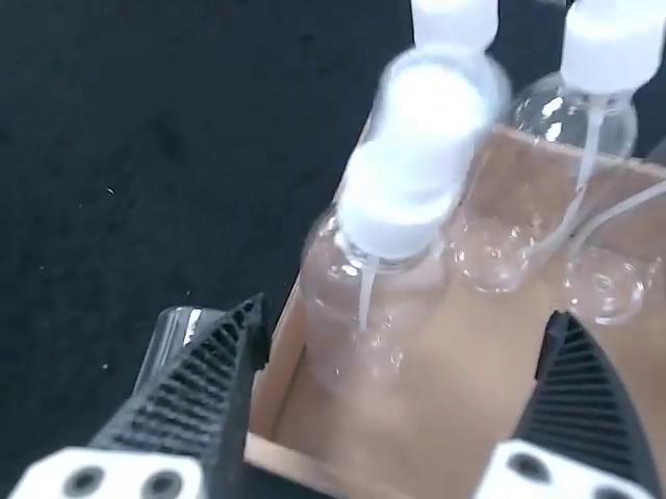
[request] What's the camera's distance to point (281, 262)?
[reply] 24.1 centimeters.
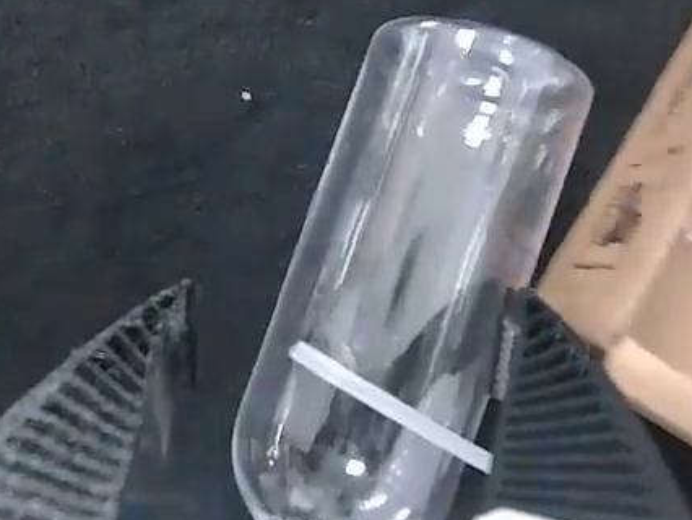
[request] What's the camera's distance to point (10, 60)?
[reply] 15.9 centimeters.
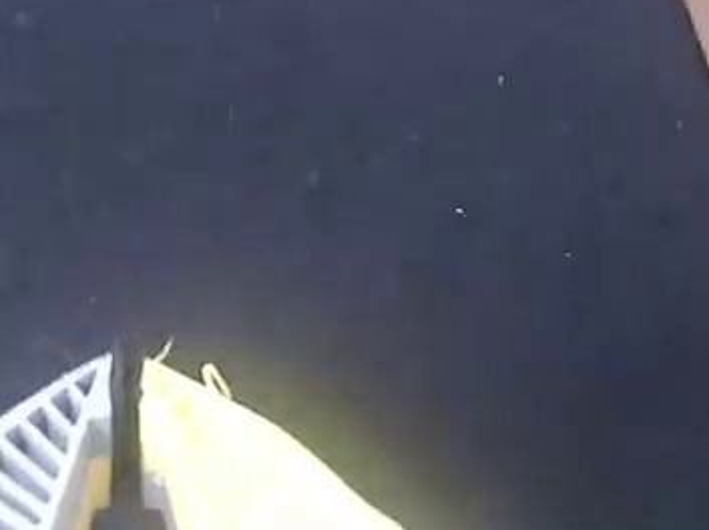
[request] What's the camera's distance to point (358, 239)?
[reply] 22.9 centimeters.
